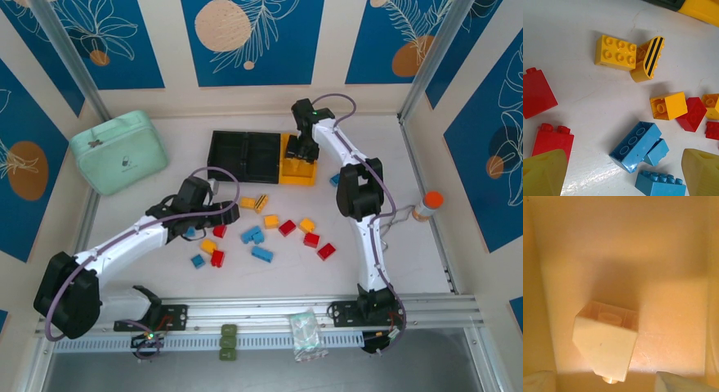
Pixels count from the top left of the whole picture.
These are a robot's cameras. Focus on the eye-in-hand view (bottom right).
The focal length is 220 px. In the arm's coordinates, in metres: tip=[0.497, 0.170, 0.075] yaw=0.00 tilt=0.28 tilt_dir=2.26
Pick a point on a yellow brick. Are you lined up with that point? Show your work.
Yellow brick: at (606, 342)
Where the gripper would land: (611, 361)
Gap right in the image ~ -0.002 m
Gap up in the image ~ 0.011 m
Image right, in the arm's axes = (cos(yaw), sin(yaw)) = (cos(0.00), sin(0.00)) = (1.000, 0.000)
Image up, in the arm's axes = (-sin(yaw), cos(yaw)) = (0.000, 1.000)
Move = gap right * image right + gap up * image up = -0.002 * (1.000, 0.000) + 0.011 * (0.000, 1.000) = (-0.002, 0.011) m
New position = tip + move = (0.497, 0.170) + (-0.002, 0.011) = (0.495, 0.181) m
Length of the move = sqrt((-0.002)**2 + 0.011**2) = 0.011 m
Lined up (within 0.02 m)? 0.011 < 0.02, so yes
